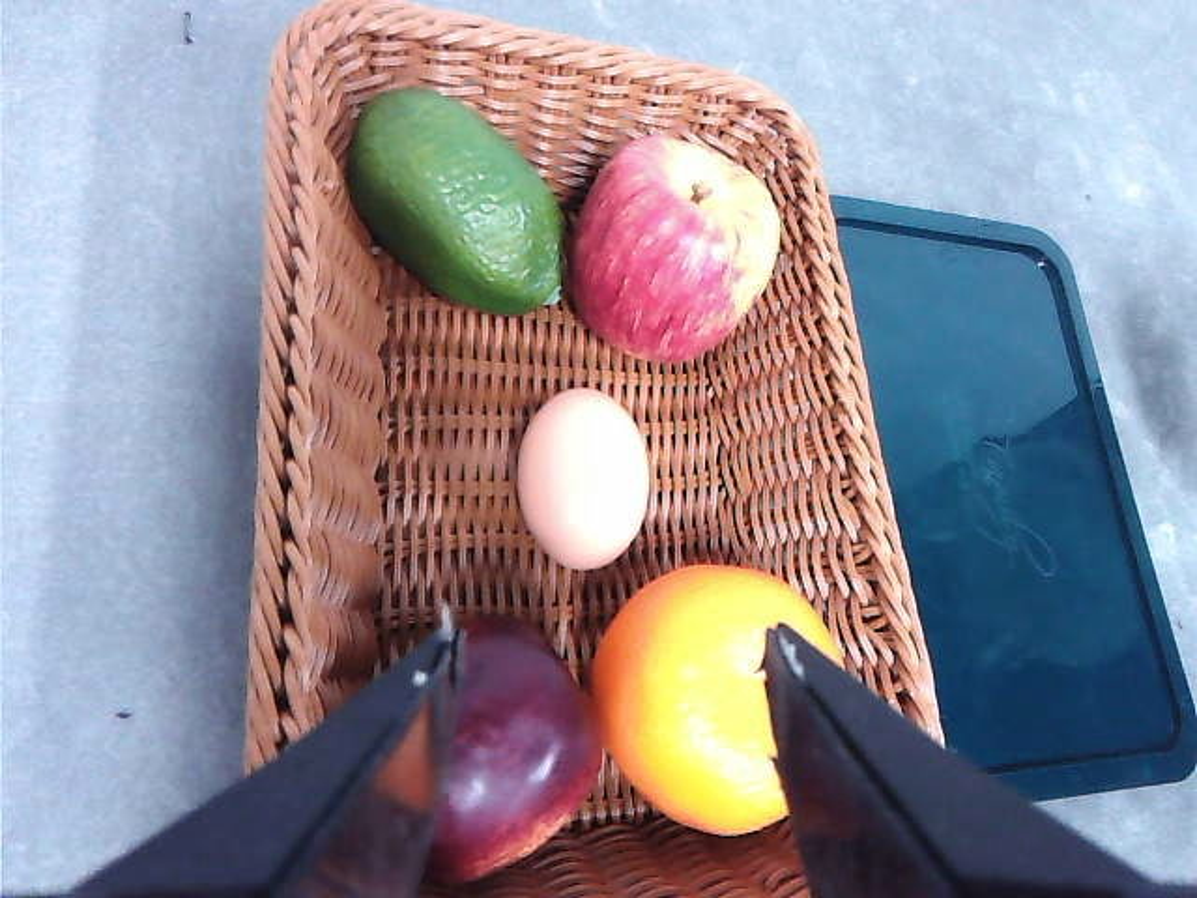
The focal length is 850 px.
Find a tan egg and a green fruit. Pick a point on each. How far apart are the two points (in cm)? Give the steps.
Tan egg: at (584, 457), depth ~ 26.9 cm
Green fruit: at (446, 195), depth ~ 26.8 cm
Difference in the image plane ~ 9.3 cm
Depth difference = 26.9 - 26.8 = 0.1 cm
Straight-line distance = sqrt(difference in the image plane**2 + depth difference**2) = sqrt(9.3**2 + 0.1**2) = 9.3 cm
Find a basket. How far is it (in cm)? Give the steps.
Location: (401, 393)
Edges: (558, 36), (588, 660)
Span in pixels = sqrt((588 - 558)**2 + (660 - 36)**2) = 625 px
Actual span ~ 21.9 cm
Depth = focal length * actual span / span in pixels = 850 * 21.9 / 625 = 29.8 cm
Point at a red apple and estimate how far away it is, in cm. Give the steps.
Location: (679, 225)
Edges: (622, 349), (720, 153)
Span in pixels = sqrt((720 - 622)**2 + (349 - 153)**2) = 219 px
Actual span ~ 7.7 cm
Depth = focal length * actual span / span in pixels = 850 * 7.7 / 219 = 29.9 cm
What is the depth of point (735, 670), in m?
0.240
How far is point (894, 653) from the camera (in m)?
0.273
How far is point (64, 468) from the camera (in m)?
0.263
